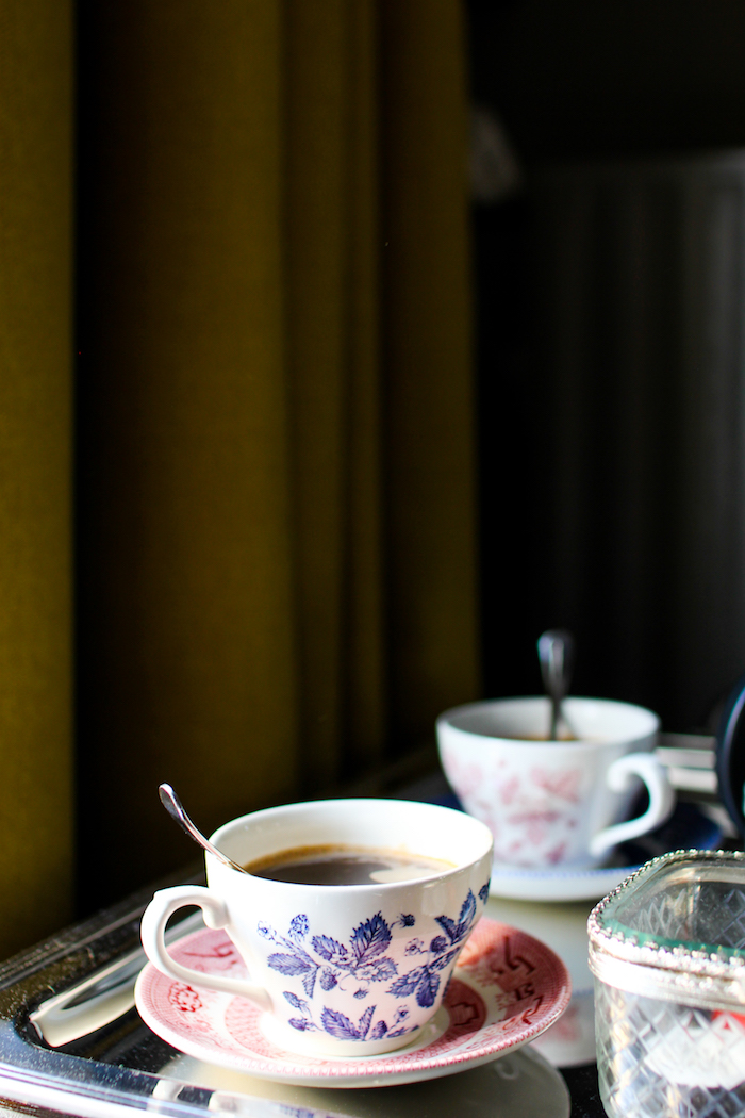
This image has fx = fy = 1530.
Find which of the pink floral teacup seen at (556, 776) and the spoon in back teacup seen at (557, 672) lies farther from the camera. The spoon in back teacup is the more distant one.
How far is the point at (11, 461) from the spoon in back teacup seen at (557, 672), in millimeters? Approximately 312 millimeters.
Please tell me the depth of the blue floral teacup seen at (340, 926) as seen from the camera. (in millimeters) It's roughly 484 millimeters from the lens.
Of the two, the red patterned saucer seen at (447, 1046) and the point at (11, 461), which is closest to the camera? Going with the red patterned saucer seen at (447, 1046).
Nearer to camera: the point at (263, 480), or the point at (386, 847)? The point at (386, 847).
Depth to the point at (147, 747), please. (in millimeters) 735 millimeters from the camera.
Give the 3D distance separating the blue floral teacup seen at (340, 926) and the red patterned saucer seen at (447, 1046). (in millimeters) approx 56 millimeters
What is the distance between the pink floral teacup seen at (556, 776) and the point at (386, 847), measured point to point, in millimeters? The distance is about 123 millimeters.
